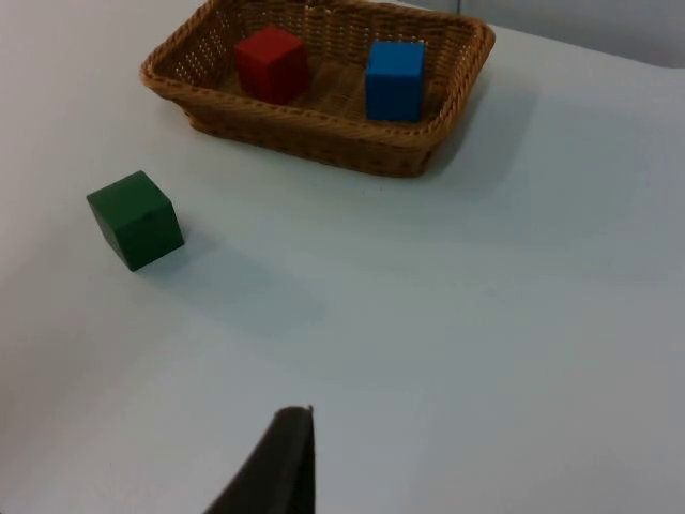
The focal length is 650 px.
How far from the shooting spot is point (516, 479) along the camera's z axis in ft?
1.307

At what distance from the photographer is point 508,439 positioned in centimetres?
41.5

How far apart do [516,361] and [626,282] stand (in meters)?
0.115

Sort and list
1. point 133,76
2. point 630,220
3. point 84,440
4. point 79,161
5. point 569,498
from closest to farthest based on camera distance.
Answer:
point 569,498 → point 84,440 → point 630,220 → point 79,161 → point 133,76

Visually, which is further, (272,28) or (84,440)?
(272,28)

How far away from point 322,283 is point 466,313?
11.2cm

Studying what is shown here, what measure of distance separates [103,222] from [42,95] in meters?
0.272

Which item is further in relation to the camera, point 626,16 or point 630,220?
point 626,16

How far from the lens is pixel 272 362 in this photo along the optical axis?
1.513 feet

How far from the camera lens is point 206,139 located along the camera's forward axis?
62.9 cm

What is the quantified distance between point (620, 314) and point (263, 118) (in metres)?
0.321

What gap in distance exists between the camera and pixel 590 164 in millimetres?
581

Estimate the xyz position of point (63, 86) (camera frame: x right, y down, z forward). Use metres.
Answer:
(-0.294, -0.201, 0.699)

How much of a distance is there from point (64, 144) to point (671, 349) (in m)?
0.555

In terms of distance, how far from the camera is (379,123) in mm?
614

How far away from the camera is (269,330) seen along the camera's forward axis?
1.572 ft

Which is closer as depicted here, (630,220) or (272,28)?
(630,220)

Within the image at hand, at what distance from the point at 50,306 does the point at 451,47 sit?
1.411ft

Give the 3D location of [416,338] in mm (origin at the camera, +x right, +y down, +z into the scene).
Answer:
(54, 45, 468)

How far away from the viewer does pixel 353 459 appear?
41.1 centimetres

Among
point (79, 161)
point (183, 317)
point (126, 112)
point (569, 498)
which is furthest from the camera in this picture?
point (126, 112)

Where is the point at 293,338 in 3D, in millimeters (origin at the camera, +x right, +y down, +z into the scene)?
(-34, 46, 473)

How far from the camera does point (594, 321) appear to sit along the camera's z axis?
0.471 metres
